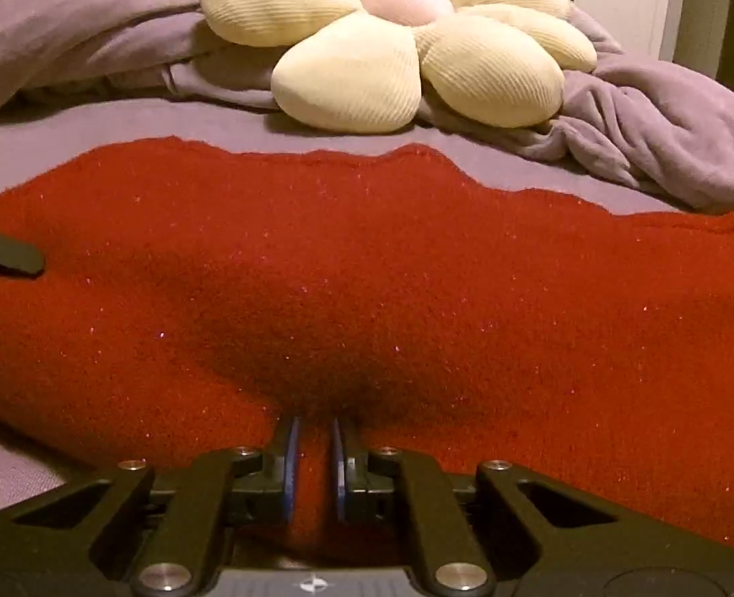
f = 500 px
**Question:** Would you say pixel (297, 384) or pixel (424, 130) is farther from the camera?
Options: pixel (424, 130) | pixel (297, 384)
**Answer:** pixel (424, 130)

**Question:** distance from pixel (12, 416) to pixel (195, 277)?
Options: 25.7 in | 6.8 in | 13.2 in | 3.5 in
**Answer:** 3.5 in

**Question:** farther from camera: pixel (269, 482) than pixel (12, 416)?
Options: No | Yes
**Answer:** No

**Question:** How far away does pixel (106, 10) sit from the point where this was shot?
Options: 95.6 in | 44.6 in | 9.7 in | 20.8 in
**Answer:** 20.8 in

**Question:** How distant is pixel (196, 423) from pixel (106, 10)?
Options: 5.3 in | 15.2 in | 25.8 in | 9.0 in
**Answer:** 25.8 in

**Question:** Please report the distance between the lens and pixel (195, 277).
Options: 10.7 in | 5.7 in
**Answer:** 5.7 in

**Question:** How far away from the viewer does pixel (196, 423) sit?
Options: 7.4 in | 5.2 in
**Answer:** 5.2 in

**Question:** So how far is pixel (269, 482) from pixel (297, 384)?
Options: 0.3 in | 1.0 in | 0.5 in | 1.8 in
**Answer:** 1.8 in

